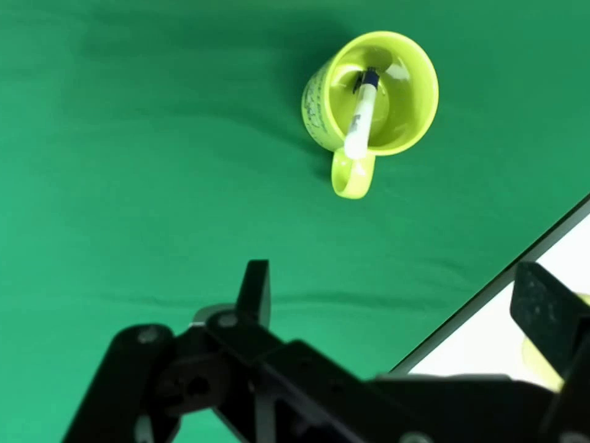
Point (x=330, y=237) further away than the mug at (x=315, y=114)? yes
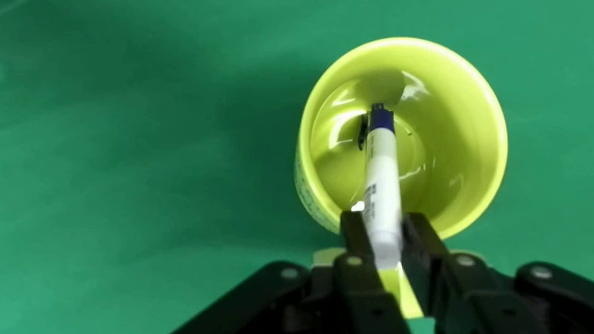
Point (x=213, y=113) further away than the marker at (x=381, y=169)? yes
